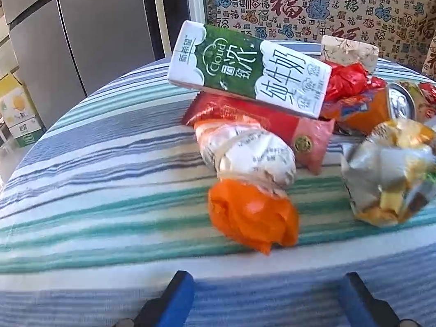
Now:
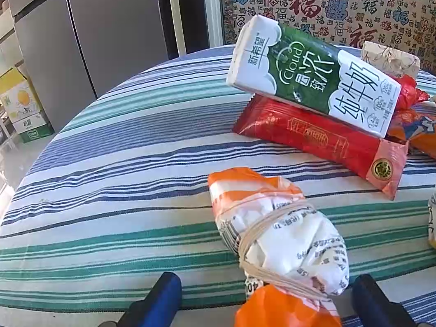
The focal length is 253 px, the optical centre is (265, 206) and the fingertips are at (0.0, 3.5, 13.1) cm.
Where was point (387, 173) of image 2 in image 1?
[307, 148]
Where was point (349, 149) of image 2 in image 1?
[271, 128]
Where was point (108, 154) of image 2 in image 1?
[81, 148]
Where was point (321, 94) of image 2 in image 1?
[247, 81]
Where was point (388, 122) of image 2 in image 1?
[321, 103]
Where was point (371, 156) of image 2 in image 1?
[292, 133]
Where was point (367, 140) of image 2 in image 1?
[288, 118]
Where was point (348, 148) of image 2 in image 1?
[270, 127]
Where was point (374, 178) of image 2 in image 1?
[297, 154]
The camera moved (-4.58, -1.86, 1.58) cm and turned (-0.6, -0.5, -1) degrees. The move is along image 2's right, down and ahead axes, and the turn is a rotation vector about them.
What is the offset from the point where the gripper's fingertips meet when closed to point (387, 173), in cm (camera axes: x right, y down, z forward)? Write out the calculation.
In image 1: (307, 148)
Lens distortion: too large to triangulate
Depth by eye ≈ 14.5 cm
Right of the camera ≈ 7.6 cm
Down from the camera ≈ -2.1 cm
Offset = (right, down, depth) - fingertips = (7.6, -2.1, 14.5) - (0.0, 3.5, 13.1) = (7.6, -5.6, 1.4) cm
Between the fingers? no
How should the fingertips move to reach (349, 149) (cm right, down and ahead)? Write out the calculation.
In image 1: (271, 128)
Lens distortion: small
With the camera's turn undone = (271, 128) rotated by (0.6, 0.5, 1) degrees = (275, 125)
Shift in x = 275 - 349 = -74 px
Pixels from centre = 275 - 265 = 10 px
Depth = (focal length * move right - pixels from centre * move ahead) / shift = (253 * (-4.58) - 10 * 1.58) / (-74) = (-1158.74 - 15.8) / (-74) = -1174.54 / (-74) = 15.9 cm
Right of the camera ≈ 5.6 cm
Down from the camera ≈ -3.8 cm
Offset = (right, down, depth) - fingertips = (5.6, -3.8, 15.9) - (0.0, 3.5, 13.1) = (5.6, -7.3, 2.8) cm
Between the fingers? no
